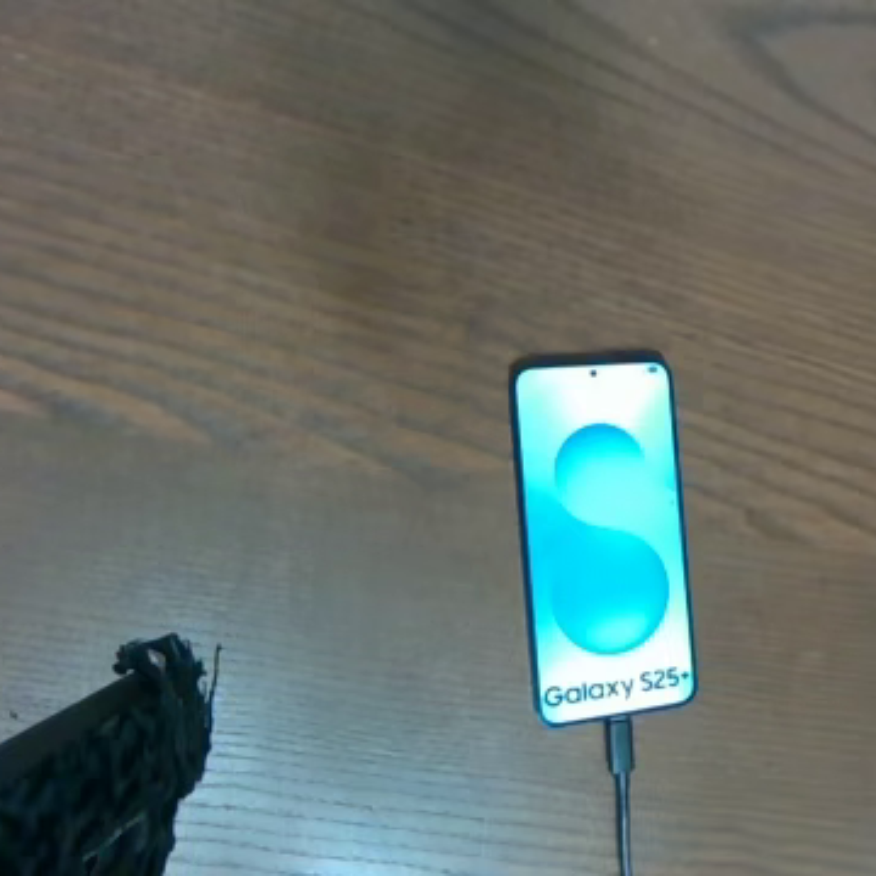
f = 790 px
1. By how much should the gripper move forward to bring its tips level with the phone near (x=592, y=400)?
Approximately 256 mm.
2. gripper has to go left to reach the phone near (x=592, y=400)? True or false?
False.
